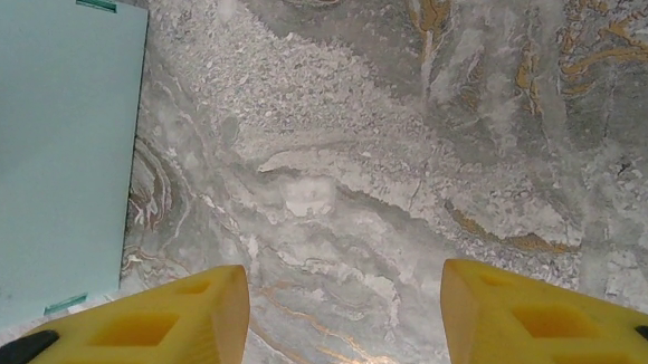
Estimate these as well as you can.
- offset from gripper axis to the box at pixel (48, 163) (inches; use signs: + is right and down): -5.1, 1.1
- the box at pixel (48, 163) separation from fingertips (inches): 6.4
